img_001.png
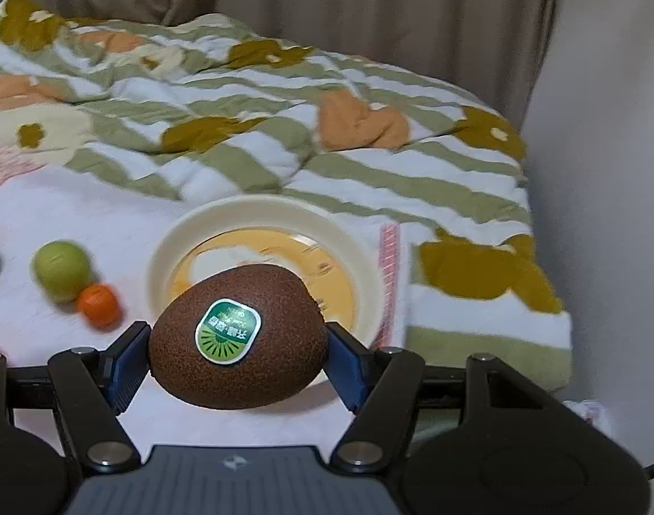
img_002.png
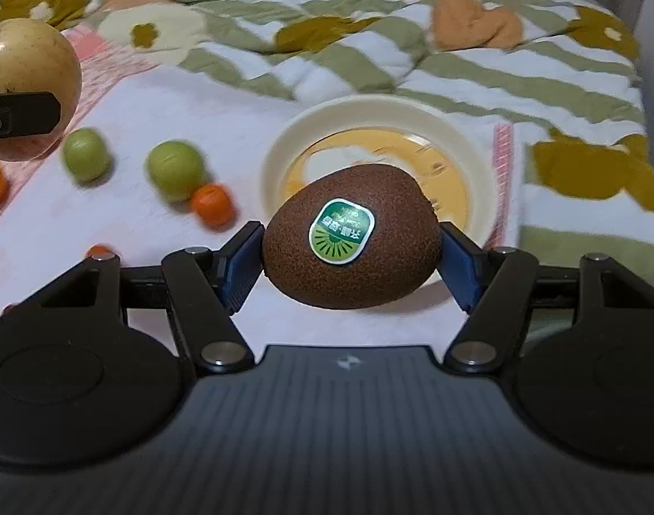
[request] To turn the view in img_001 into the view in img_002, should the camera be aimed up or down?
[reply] down
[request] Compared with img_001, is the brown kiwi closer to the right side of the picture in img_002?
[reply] yes
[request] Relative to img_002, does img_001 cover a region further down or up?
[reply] up
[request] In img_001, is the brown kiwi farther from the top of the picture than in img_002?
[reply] yes
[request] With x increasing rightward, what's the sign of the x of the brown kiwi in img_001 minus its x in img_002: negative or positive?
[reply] negative
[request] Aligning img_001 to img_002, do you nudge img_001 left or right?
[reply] right
